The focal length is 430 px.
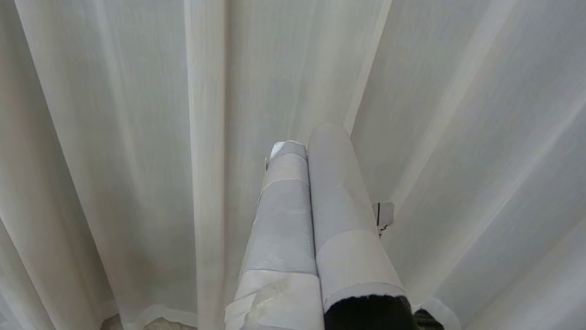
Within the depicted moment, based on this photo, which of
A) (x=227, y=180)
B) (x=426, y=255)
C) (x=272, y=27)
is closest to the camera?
(x=272, y=27)

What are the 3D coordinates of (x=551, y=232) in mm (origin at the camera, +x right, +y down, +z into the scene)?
(463, 121, 779)

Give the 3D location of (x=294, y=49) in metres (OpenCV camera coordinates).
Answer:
(0.001, -0.130, 0.486)

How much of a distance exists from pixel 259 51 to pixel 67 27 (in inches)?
8.64

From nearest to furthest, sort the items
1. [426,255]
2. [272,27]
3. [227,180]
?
[272,27]
[227,180]
[426,255]

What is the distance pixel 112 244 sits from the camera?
768 mm

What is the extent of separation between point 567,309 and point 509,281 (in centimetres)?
10.9

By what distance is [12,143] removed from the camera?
1.816 feet

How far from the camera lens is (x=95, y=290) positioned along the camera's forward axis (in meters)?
0.910

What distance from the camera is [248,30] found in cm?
47.9

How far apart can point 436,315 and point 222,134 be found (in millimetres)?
836

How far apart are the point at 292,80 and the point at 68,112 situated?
0.305 m

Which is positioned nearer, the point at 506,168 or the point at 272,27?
the point at 272,27

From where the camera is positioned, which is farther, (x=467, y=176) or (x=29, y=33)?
(x=467, y=176)

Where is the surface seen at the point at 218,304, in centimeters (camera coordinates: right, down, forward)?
(-14.9, 27.9, 83.4)

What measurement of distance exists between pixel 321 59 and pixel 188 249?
0.464 metres

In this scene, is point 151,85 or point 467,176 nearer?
point 151,85

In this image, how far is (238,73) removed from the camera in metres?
0.519

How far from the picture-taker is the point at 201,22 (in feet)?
1.379

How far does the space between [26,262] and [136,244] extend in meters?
0.183

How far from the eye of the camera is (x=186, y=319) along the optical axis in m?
1.008

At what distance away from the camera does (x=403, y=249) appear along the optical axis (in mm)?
938

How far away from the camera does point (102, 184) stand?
665 mm
